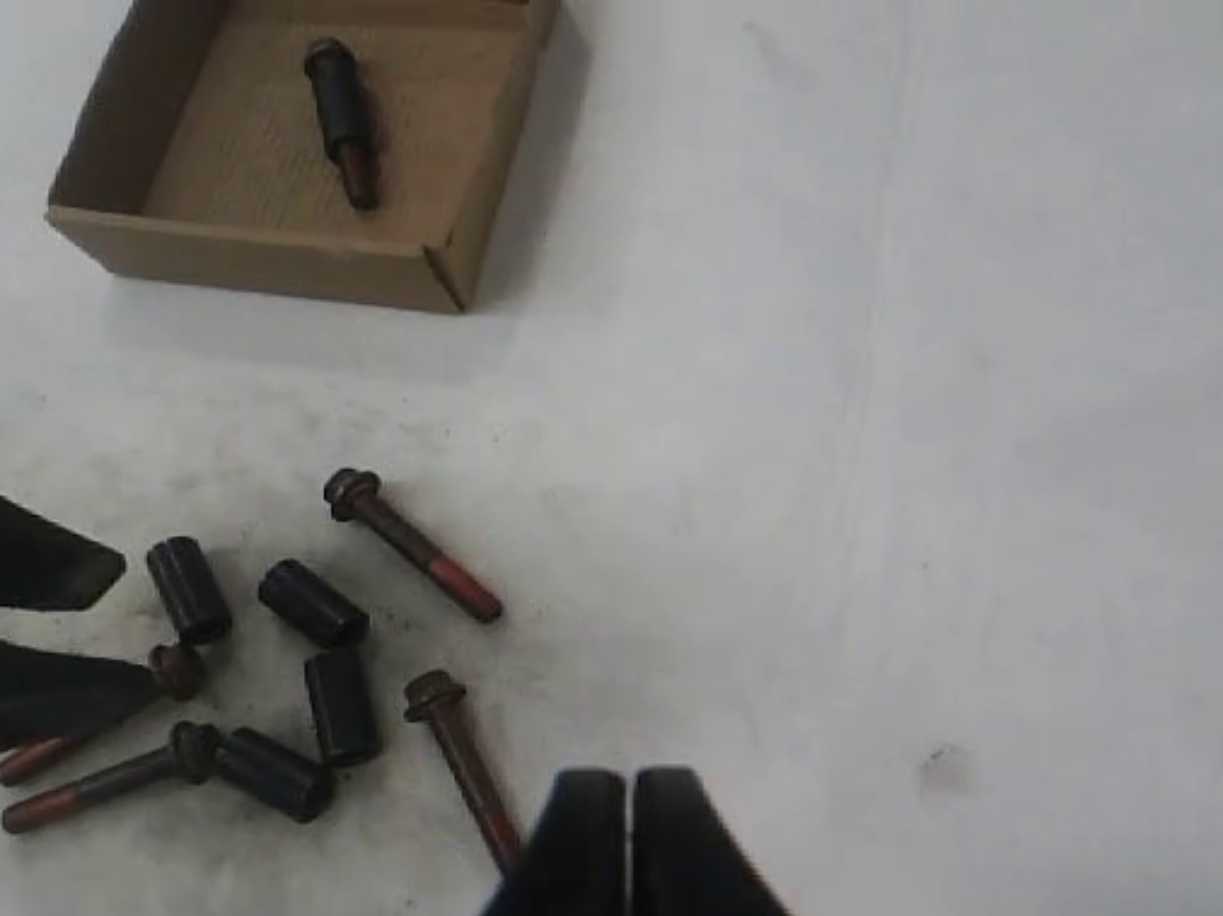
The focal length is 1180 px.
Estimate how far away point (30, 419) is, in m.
0.450
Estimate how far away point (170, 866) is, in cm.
37.6
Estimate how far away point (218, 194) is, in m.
0.472
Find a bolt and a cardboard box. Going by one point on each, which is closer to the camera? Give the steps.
Bolt: pixel (354, 499), depth: about 39.8 cm
Cardboard box: pixel (199, 177), depth: about 47.6 cm
Compare the depths: 39.8 < 47.6
Answer: bolt
